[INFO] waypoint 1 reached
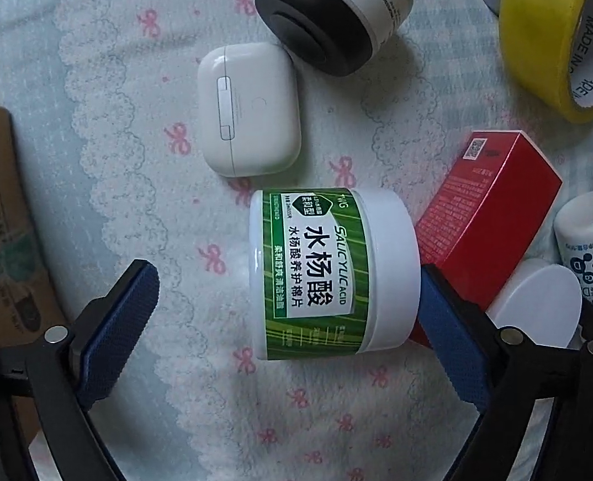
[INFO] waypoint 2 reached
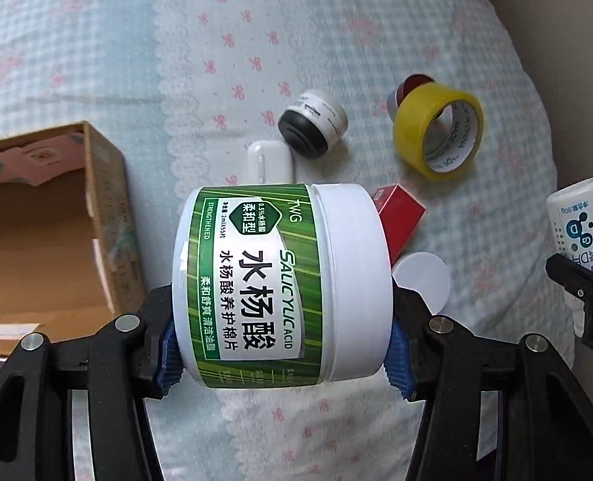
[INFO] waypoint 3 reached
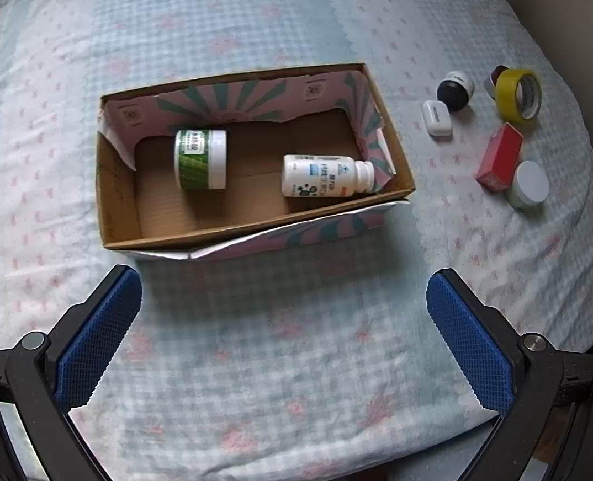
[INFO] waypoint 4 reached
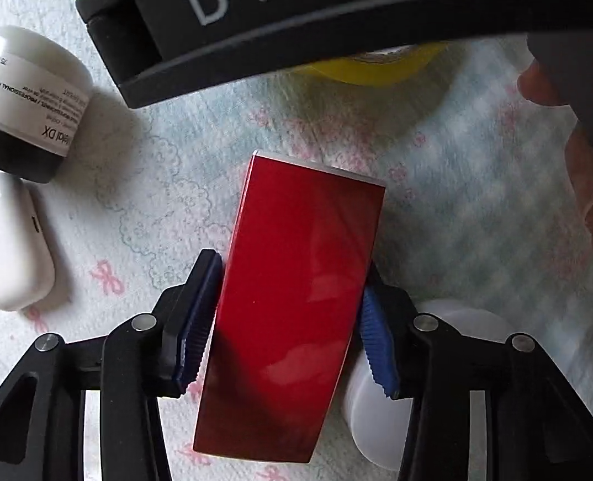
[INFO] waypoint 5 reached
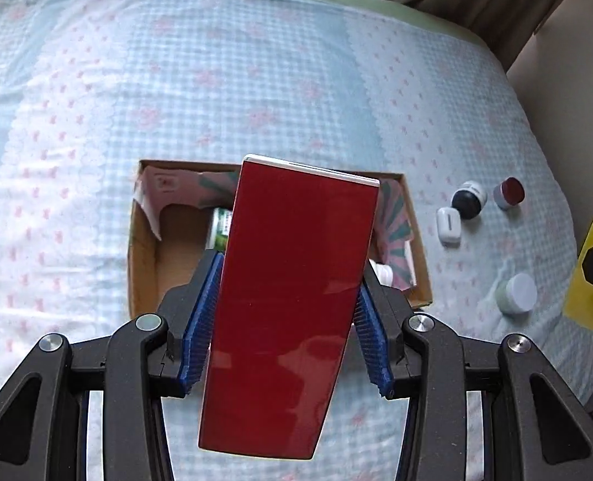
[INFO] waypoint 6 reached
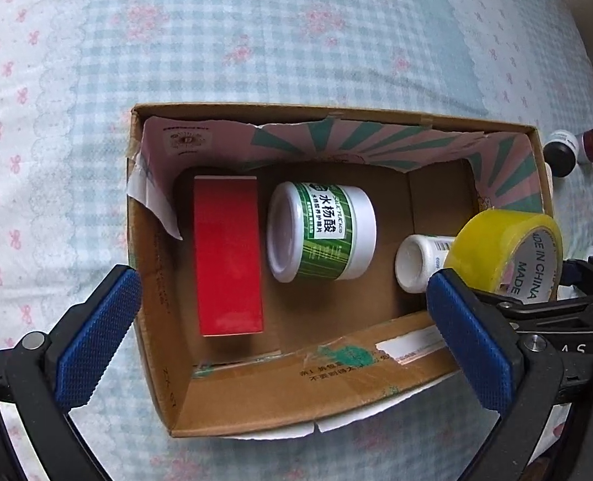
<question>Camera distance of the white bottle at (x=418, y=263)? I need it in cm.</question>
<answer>around 26.6 cm</answer>
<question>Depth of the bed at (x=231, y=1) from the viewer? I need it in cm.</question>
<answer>around 25.0 cm</answer>
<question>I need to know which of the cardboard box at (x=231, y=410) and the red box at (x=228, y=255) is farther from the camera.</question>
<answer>the red box</answer>
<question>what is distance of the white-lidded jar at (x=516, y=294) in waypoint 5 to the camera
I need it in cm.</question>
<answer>around 47.7 cm</answer>
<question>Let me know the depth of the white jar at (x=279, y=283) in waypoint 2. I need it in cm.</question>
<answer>around 8.1 cm</answer>
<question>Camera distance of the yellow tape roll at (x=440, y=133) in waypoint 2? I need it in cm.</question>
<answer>around 35.8 cm</answer>
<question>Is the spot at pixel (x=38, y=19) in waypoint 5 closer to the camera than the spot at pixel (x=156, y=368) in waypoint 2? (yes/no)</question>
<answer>no</answer>
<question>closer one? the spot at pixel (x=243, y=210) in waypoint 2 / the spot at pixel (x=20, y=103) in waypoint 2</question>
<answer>the spot at pixel (x=243, y=210) in waypoint 2</answer>
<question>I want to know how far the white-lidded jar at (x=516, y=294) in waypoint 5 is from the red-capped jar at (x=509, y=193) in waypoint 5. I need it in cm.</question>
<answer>around 19.3 cm</answer>
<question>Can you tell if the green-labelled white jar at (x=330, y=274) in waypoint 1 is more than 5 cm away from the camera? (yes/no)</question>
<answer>yes</answer>
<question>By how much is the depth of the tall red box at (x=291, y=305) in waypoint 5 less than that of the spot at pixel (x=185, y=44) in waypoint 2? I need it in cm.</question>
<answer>20.3 cm</answer>
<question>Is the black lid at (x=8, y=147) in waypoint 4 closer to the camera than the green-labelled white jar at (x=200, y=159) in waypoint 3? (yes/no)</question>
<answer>yes</answer>
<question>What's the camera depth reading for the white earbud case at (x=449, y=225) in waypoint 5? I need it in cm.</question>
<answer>around 50.9 cm</answer>
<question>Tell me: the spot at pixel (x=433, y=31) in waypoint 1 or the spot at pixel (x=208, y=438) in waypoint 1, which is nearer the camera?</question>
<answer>the spot at pixel (x=433, y=31) in waypoint 1</answer>
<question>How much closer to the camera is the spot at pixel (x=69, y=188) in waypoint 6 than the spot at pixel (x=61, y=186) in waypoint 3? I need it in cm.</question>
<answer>16.1 cm</answer>
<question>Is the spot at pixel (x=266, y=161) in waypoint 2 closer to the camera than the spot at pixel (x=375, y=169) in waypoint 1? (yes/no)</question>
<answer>no</answer>
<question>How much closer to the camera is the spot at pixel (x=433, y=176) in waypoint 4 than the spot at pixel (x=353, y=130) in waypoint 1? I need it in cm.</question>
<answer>2.1 cm</answer>
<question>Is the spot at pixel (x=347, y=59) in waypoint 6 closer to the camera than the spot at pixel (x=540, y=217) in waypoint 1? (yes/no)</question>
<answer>no</answer>
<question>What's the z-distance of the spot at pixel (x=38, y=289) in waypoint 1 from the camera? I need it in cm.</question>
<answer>around 14.7 cm</answer>
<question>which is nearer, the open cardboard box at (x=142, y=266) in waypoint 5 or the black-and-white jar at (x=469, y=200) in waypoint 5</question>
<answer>the open cardboard box</answer>
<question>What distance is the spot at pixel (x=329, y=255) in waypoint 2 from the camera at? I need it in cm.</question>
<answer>around 8.5 cm</answer>
